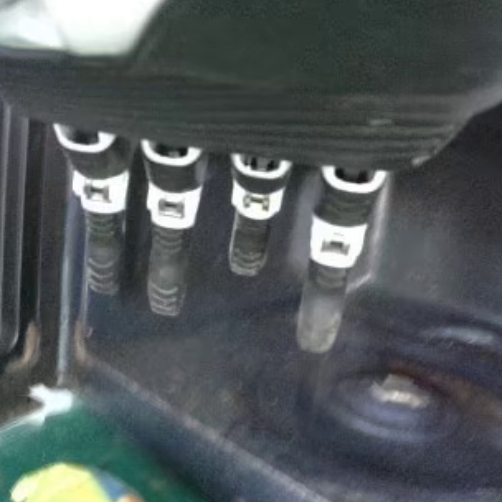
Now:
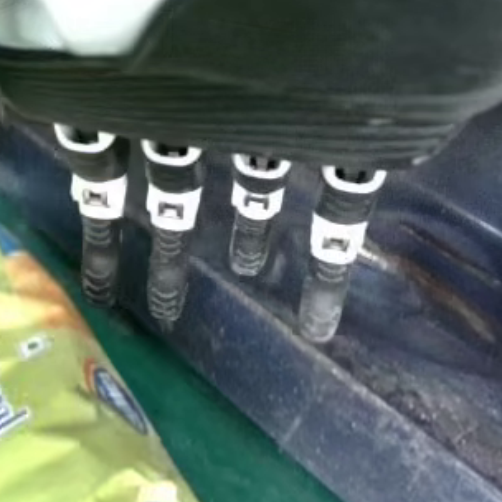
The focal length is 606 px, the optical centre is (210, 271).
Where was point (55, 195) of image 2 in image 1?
[139, 420]
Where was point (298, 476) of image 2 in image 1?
out of view
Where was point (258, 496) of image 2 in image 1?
out of view
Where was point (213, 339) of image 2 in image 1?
out of view
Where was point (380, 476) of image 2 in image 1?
out of view
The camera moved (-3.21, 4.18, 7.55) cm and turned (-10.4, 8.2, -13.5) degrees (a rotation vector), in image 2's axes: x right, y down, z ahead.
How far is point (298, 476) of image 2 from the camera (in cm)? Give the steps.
Same point in image 1: out of view, so can't triangulate
Depth ≈ 20.1 cm
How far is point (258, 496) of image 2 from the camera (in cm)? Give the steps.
Same point in image 1: out of view, so can't triangulate
Depth ≈ 18.8 cm
